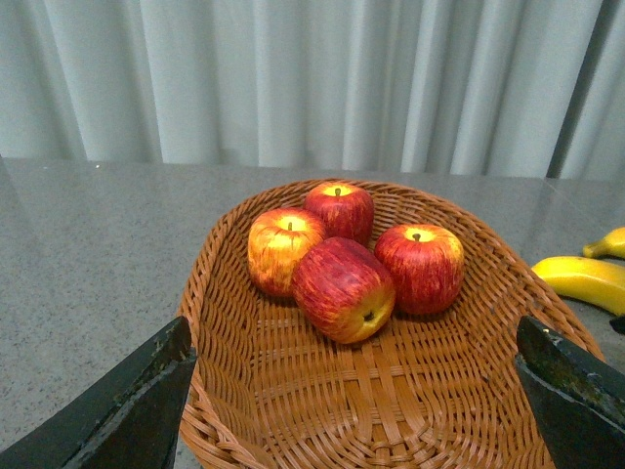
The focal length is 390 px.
i need the depth for the basket at [390, 409]
No need to be exact.
24 centimetres

How big is the depth gap between the spot at [459, 310] and the spot at [456, 369]? No need to be exact.
5 centimetres

camera distance: the spot at [86, 139] less than the apples at [342, 288]?
nope

